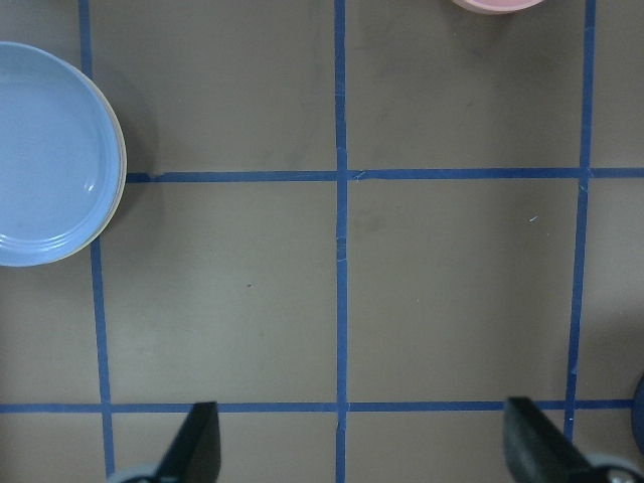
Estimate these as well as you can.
Q1. Tell me how far it is between the surface at x=620, y=211 and the surface at x=403, y=217. Report lengths in inches.
A1. Close to 8 inches.

Q2. Measure the straight-line distance from the surface at x=16, y=433 to the surface at x=443, y=303. Report lengths in inches.
A2. Somewhere around 18 inches.

Q3. Please estimate how far the surface at x=543, y=227 lies from the surface at x=500, y=190. Report lengths in inches.
A3. About 2 inches.

Q4. What's the camera's distance to the surface at x=543, y=227? Report lengths in inches.
A4. I'd say 18 inches.

Q5. Find the depth of the surface at x=443, y=303. Report lengths in inches.
A5. Approximately 19 inches.

Q6. Looking at this photo, what's the depth of the surface at x=620, y=211? Report lengths in inches.
A6. About 18 inches.

